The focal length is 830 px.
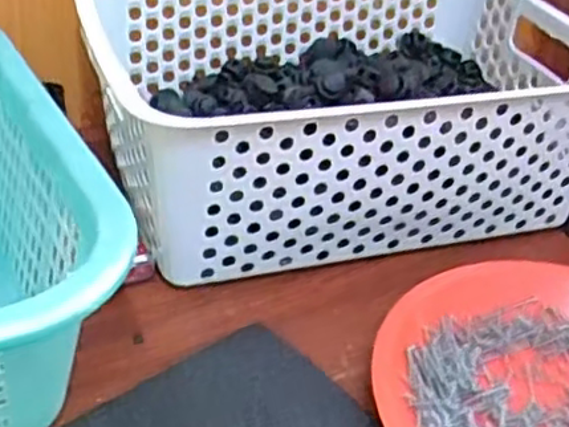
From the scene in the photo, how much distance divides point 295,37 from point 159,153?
0.225 metres

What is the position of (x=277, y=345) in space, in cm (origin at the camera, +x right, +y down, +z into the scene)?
(-0.3, 6.6, 41.7)

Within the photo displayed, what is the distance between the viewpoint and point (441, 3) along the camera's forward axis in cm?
62.1

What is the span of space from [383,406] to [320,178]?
12.2 centimetres

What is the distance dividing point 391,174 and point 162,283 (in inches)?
5.43

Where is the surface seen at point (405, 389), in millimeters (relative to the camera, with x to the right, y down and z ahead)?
(56, 82, 389)

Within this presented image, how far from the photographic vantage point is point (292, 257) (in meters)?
0.464

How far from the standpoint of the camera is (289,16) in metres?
0.589

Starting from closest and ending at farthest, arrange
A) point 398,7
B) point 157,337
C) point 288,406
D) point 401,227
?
point 288,406, point 157,337, point 401,227, point 398,7

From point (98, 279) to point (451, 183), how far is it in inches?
9.13

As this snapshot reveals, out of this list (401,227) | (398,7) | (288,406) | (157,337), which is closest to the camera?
(288,406)

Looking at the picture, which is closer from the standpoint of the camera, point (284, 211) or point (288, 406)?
point (288, 406)

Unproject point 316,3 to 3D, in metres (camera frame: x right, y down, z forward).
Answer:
(0.023, -0.150, 0.590)

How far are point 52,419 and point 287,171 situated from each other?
16.0cm

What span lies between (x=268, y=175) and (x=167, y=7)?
0.632 ft

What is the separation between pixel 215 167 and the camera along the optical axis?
406 millimetres

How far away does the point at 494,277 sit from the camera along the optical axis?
0.449m

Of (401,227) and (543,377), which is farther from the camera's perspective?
(401,227)

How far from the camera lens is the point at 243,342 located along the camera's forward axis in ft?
1.372

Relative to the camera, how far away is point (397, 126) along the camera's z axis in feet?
1.404

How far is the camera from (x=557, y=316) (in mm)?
453

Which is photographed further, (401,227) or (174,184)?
(401,227)

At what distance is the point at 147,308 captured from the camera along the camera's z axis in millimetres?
442
